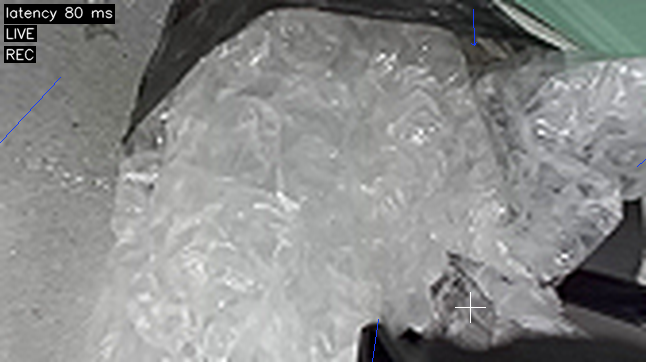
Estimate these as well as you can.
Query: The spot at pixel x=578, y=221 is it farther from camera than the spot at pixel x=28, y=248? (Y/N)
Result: N.
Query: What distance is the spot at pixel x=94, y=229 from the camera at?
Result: About 43.3 cm from the camera.
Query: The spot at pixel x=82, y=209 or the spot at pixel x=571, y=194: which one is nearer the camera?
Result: The spot at pixel x=571, y=194 sits closer.
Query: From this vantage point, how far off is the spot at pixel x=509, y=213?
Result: Roughly 18.6 cm.
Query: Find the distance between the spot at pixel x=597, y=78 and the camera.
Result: Estimated at 16.7 cm.
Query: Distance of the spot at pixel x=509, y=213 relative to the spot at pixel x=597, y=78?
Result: Looks like 7.6 cm.
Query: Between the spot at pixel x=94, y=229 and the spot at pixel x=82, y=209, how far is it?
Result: About 2.8 cm apart.
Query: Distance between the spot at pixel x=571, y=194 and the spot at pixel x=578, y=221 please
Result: Just about 1.4 cm.
